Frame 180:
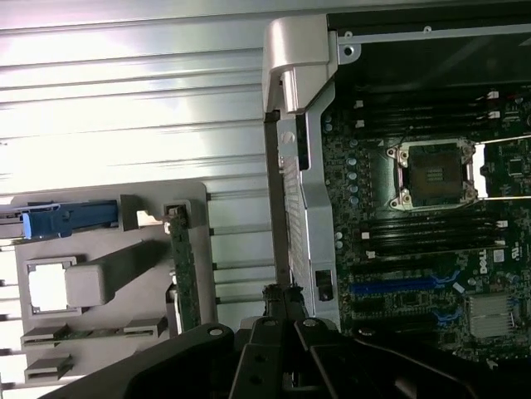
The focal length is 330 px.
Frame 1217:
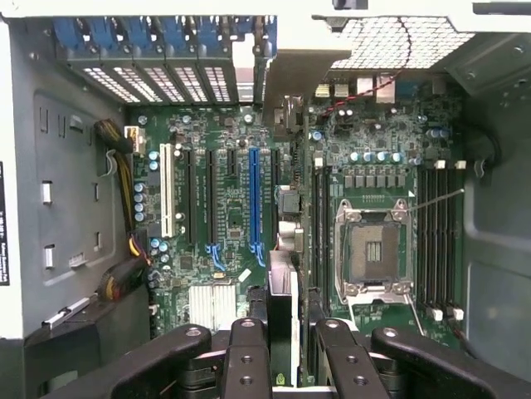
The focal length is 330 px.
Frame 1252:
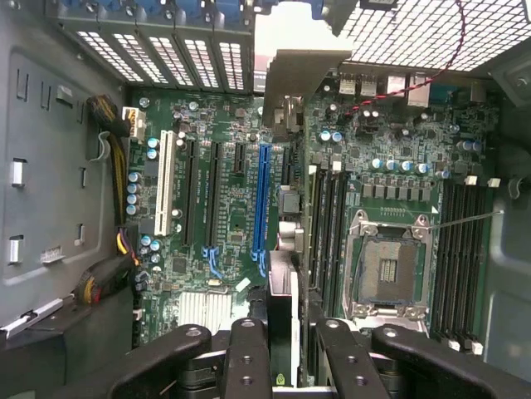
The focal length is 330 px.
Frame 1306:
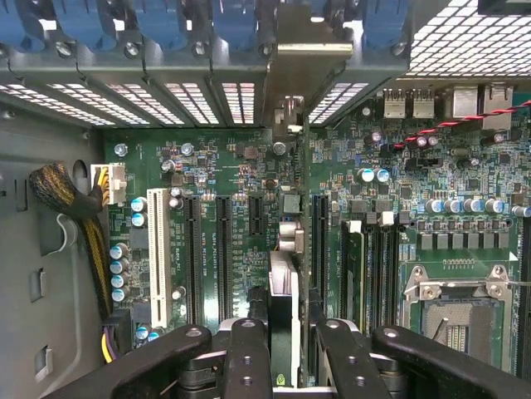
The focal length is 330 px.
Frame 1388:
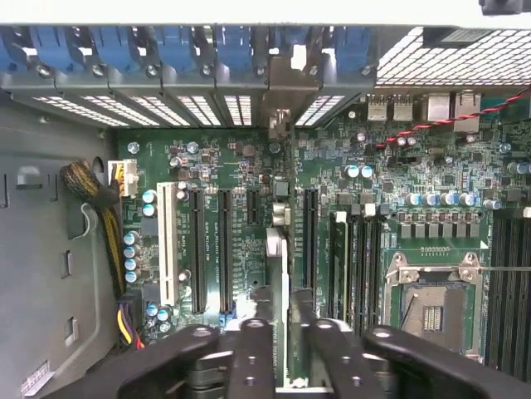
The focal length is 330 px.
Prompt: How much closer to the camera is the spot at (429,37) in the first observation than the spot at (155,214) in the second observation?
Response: 108 mm

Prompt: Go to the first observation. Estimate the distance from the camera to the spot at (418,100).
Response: 348 mm

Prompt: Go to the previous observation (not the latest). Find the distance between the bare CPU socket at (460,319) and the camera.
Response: 218 mm

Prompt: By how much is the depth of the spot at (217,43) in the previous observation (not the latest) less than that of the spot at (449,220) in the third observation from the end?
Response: 188 mm

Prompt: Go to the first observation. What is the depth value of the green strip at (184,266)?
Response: 306 mm

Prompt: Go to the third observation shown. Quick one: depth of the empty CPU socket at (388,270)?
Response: 287 mm

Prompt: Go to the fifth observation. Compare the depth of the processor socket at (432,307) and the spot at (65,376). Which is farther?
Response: The processor socket at (432,307)

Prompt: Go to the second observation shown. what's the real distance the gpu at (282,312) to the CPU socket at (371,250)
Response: 223 mm

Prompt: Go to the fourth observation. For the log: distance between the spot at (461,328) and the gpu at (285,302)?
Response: 168 mm

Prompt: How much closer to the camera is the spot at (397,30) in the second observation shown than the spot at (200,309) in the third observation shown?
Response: 71 mm

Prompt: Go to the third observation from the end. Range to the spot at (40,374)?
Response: 159 mm

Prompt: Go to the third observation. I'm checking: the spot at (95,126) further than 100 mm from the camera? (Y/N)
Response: Y

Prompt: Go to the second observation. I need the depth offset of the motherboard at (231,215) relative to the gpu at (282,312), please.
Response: 195 mm

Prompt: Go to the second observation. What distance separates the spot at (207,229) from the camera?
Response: 308 mm

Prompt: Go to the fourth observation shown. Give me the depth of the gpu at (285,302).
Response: 120 mm

